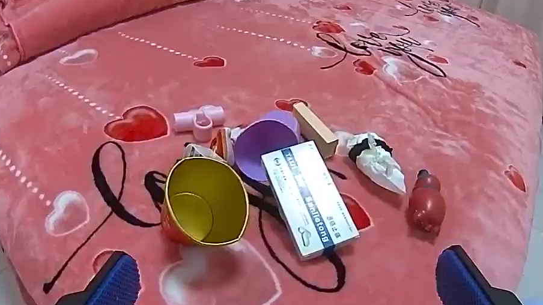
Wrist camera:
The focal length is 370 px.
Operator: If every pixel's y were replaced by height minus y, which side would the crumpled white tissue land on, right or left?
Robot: Right
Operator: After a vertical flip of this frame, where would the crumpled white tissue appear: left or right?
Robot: Right
